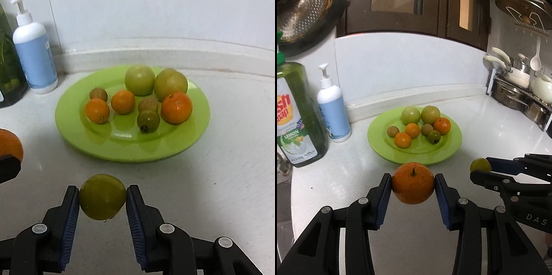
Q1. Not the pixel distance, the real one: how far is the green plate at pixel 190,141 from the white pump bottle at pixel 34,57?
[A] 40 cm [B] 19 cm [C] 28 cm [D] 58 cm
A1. [C] 28 cm

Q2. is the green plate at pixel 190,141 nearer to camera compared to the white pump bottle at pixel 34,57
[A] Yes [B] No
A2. [A] Yes

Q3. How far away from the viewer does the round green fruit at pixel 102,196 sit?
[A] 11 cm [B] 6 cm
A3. [A] 11 cm

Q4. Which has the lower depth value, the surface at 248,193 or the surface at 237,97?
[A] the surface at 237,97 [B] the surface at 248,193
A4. [B] the surface at 248,193

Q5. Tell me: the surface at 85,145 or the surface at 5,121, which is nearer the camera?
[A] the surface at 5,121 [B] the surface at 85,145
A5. [B] the surface at 85,145

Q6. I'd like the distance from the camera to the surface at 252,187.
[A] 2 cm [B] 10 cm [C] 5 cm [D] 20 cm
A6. [D] 20 cm

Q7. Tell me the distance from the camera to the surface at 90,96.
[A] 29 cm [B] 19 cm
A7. [A] 29 cm

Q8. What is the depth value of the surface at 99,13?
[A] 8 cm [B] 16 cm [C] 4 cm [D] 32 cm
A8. [D] 32 cm

